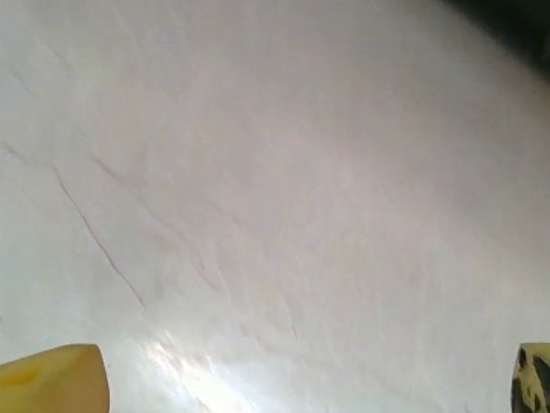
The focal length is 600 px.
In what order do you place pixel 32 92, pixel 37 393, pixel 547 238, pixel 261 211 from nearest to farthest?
pixel 37 393
pixel 547 238
pixel 261 211
pixel 32 92

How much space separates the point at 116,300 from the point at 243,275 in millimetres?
49

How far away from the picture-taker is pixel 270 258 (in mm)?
198

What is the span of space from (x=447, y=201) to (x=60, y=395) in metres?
0.129

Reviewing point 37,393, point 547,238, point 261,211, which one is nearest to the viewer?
point 37,393

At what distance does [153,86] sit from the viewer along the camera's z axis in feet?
0.690

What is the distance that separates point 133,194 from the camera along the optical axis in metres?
0.213

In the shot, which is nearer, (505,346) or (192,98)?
(505,346)

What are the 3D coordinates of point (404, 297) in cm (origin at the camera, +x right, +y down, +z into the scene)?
(4.0, 2.8, 18.4)

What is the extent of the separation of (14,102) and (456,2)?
0.551 ft

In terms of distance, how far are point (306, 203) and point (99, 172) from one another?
0.078 metres

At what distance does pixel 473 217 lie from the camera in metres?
0.177

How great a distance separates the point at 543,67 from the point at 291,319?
0.107m

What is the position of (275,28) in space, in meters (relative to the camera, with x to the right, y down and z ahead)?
(0.000, -0.060, 0.196)

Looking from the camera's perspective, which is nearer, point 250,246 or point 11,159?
point 250,246

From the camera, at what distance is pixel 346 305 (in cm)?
19.0

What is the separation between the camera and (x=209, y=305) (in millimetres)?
205

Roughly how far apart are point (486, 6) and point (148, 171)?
125 mm

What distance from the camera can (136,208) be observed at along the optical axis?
213mm

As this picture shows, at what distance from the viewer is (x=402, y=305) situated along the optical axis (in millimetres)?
185

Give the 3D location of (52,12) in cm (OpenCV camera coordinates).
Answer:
(-8.4, -7.3, 22.3)

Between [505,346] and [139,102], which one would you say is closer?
[505,346]

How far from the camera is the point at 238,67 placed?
0.656 feet
